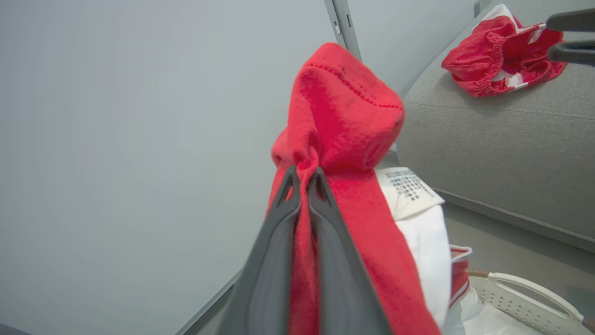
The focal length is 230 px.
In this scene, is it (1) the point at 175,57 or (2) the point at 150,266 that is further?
(2) the point at 150,266

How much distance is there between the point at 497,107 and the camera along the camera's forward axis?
1.164 feet

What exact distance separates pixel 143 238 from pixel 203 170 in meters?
0.17

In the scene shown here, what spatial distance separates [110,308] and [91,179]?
26.4 cm

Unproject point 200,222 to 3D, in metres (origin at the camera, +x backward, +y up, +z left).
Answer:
(-0.498, -0.132, 0.212)

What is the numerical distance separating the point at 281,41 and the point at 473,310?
62.5 cm

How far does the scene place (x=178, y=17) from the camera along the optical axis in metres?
0.37

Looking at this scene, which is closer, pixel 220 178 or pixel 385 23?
pixel 220 178

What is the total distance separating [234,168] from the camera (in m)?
0.52

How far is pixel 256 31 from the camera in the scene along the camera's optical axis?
1.534 feet

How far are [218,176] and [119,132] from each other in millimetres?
195

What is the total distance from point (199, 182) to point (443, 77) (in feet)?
1.75

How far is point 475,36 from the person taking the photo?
365 millimetres

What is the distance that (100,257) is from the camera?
39.3 centimetres

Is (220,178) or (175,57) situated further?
(220,178)

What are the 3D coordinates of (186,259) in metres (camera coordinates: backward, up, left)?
(-0.498, -0.216, 0.244)

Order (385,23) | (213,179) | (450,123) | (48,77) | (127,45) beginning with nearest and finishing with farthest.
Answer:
(48,77) → (127,45) → (450,123) → (213,179) → (385,23)

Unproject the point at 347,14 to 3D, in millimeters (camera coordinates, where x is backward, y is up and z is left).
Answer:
(-607, 397, -134)

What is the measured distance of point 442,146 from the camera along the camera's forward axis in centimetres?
43.4

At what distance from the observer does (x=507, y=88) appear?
32.9 cm

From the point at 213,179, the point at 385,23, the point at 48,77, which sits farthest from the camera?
the point at 385,23

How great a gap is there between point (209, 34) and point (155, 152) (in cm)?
23.6

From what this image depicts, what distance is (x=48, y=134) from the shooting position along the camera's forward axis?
12.10 inches
